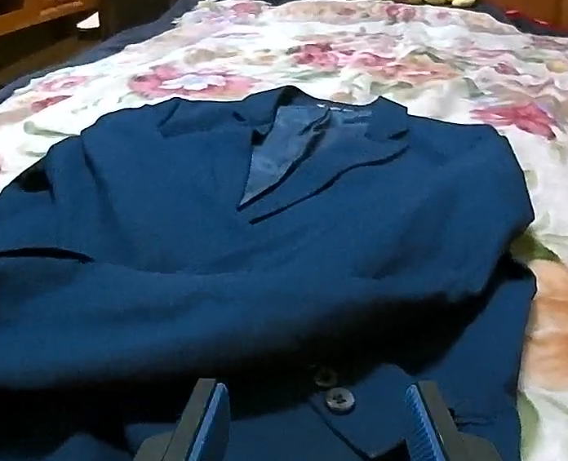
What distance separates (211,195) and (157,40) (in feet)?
3.031

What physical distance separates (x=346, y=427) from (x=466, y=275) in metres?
0.123

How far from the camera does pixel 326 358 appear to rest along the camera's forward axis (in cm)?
22.4

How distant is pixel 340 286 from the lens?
0.240 metres

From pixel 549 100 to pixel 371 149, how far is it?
15.43 inches

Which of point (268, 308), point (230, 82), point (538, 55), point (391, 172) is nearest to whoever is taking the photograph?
point (268, 308)

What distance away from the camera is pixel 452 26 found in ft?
4.003

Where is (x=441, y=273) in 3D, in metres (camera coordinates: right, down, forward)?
(0.084, 0.022, 0.265)

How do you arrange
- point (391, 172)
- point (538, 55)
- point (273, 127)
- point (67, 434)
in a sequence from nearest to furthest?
point (67, 434)
point (391, 172)
point (273, 127)
point (538, 55)

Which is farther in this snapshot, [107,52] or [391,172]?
[107,52]

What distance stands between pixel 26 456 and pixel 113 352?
59 millimetres

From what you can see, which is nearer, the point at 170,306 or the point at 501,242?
the point at 170,306

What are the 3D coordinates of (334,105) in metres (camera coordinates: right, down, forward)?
(0.058, -0.148, 0.595)

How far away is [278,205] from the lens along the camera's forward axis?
387mm

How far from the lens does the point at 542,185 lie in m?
0.421

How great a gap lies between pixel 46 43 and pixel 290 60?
112.7 cm

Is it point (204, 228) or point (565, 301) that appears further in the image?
point (204, 228)

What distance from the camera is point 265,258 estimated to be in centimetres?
31.1

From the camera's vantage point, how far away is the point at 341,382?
0.209 metres

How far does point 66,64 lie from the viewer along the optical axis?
39.30 inches

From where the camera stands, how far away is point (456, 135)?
0.489m

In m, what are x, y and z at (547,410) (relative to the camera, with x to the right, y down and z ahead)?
(0.120, 0.081, 0.203)

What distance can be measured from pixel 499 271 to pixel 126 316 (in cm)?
21.0
